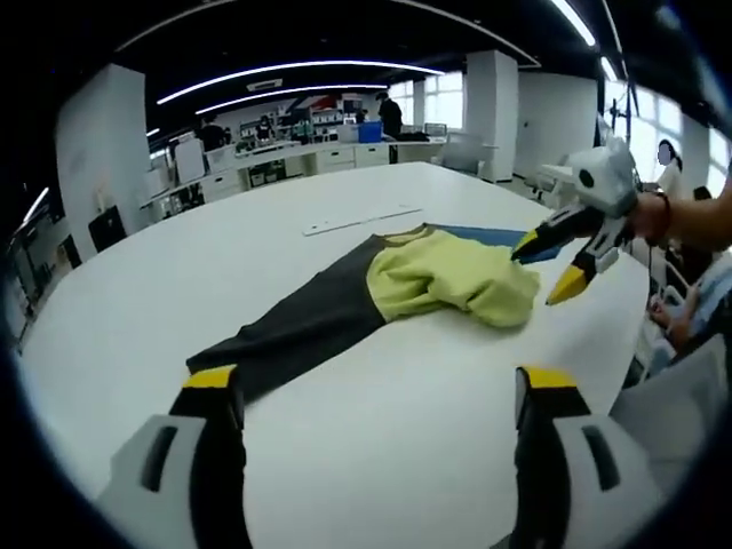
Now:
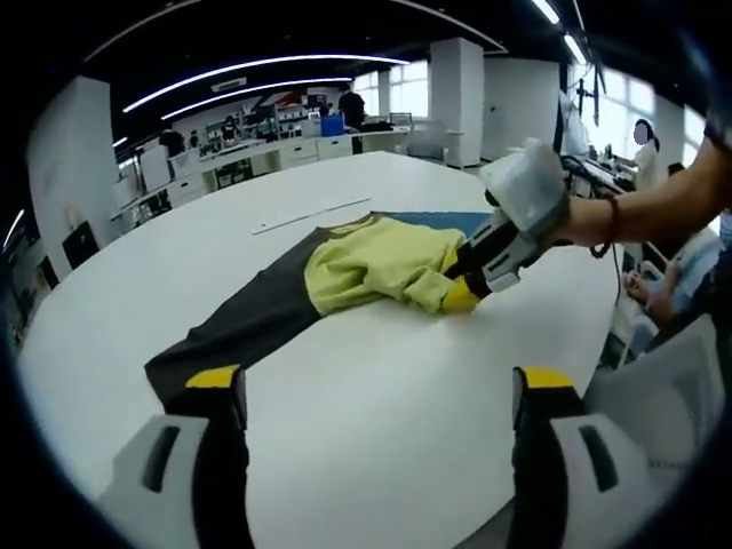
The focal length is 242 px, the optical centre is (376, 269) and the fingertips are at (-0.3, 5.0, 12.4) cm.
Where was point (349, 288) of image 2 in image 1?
[414, 297]
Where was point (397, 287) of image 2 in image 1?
[462, 298]
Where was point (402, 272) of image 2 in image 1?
[464, 283]
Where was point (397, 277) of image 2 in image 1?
[460, 288]
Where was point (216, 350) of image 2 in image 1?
[271, 351]
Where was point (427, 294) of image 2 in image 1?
[490, 306]
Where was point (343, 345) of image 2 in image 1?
[409, 351]
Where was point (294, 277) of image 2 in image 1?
[356, 282]
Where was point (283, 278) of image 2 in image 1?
[343, 282]
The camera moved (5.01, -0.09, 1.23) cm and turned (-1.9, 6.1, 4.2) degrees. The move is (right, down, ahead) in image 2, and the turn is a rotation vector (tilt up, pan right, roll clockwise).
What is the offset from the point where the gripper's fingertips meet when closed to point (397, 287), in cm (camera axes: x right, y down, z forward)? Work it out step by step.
In image 1: (462, 298)
Lens distortion: too large to triangulate
Estimated depth ≈ 27.2 cm
Right of the camera = (x − centre x) × depth / focal length = (397 − 376) × 27.2 / 242 = 2.4 cm
Down from the camera = (y − centre y) × depth / focal length = (287 − 269) × 27.2 / 242 = 2.0 cm
From the fingertips = (right, down, depth) − fingertips = (2.4, 2.0, 27.2) − (-0.3, 5.0, 12.4) = (2.7, -3.0, 14.8) cm
Would the fingertips close on that exact spot? no
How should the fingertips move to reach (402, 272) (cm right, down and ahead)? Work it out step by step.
In image 1: (464, 283)
Lens distortion: too large to triangulate
Estimated depth ≈ 29.3 cm
Right of the camera = (x − centre x) × depth / focal length = (402 − 376) × 29.3 / 242 = 3.1 cm
Down from the camera = (y − centre y) × depth / focal length = (272 − 269) × 29.3 / 242 = 0.4 cm
From the fingertips = (right, down, depth) − fingertips = (3.1, 0.4, 29.3) − (-0.3, 5.0, 12.4) = (3.4, -4.6, 16.9) cm
Would the fingertips close on that exact spot? no
